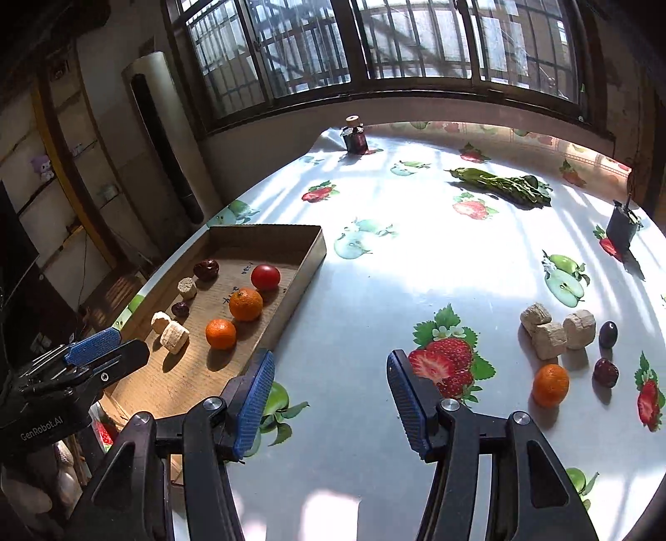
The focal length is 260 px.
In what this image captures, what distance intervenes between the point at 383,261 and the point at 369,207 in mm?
130

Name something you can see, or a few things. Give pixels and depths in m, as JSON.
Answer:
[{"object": "table", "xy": [374, 270], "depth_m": 0.275}]

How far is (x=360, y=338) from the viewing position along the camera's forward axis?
220 millimetres

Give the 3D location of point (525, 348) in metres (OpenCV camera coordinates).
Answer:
(0.170, 0.053, 0.169)

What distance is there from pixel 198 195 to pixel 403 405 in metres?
2.003

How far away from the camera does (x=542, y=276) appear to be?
212 millimetres

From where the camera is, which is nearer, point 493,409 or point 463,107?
point 493,409

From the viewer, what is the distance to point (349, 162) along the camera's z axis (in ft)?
1.793

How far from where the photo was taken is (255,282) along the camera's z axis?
0.272 meters

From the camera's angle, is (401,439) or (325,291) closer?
(401,439)

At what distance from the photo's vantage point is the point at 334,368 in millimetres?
205

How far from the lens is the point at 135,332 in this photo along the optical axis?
0.861 ft

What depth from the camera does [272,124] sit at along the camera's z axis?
4.346 ft

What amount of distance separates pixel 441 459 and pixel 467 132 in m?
0.664

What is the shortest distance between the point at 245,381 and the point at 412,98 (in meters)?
1.306

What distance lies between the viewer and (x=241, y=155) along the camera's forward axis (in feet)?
5.228

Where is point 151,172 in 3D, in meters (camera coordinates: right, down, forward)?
(-1.337, -0.862, 1.438)

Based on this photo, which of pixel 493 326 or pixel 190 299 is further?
pixel 190 299
